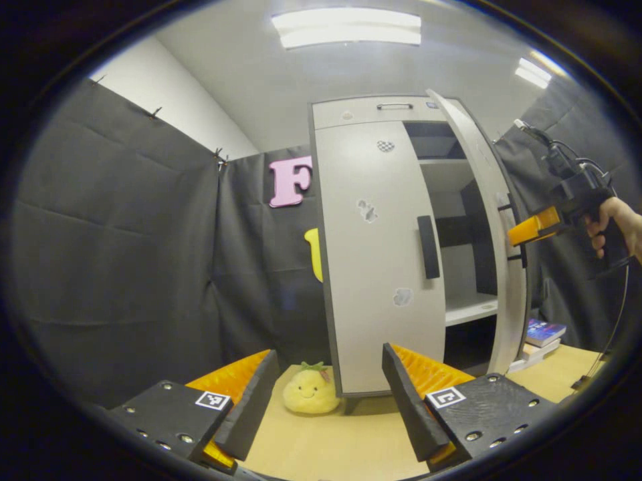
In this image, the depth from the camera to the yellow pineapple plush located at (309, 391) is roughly 521 mm.
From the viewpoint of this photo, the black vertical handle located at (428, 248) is 413 mm away.
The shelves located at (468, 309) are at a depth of 483 mm.
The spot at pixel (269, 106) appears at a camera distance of 2039 mm.
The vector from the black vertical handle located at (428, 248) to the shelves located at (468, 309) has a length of 296 mm.
